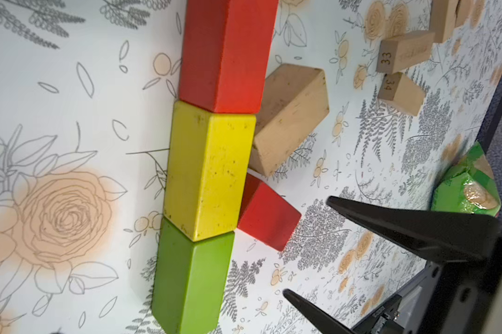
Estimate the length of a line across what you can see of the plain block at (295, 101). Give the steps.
Physical size ≈ 5.6 cm
Opposite edges: (280, 165), (304, 66)
Apparent size = sqrt((304 - 280)^2 + (165 - 66)^2) = 102 px
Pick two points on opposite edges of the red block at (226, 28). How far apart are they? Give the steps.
Physical size ≈ 3.9 cm
Opposite edges: (185, 22), (272, 35)
Apparent size = sqrt((272 - 185)^2 + (35 - 22)^2) = 88 px
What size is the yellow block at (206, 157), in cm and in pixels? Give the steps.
Physical size ≈ 5.8 cm
Opposite edges: (193, 240), (214, 113)
Apparent size = sqrt((214 - 193)^2 + (240 - 113)^2) = 129 px
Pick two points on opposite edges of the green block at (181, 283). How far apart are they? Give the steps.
Physical size ≈ 3.9 cm
Opposite edges: (154, 279), (223, 291)
Apparent size = sqrt((223 - 154)^2 + (291 - 279)^2) = 70 px
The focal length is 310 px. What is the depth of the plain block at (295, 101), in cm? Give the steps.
Depth = focal length * physical size / apparent size = 310 * 5.6 / 102 = 17.0 cm
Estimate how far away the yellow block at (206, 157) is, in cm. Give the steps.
Depth = focal length * physical size / apparent size = 310 * 5.8 / 129 = 13.9 cm
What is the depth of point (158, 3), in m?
0.13
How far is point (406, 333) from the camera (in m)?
0.19
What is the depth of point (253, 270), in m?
0.25
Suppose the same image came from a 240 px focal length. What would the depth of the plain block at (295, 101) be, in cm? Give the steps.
Depth = focal length * physical size / apparent size = 240 * 5.6 / 102 = 13.2 cm
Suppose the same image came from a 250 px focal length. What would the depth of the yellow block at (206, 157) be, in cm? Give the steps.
Depth = focal length * physical size / apparent size = 250 * 5.8 / 129 = 11.2 cm
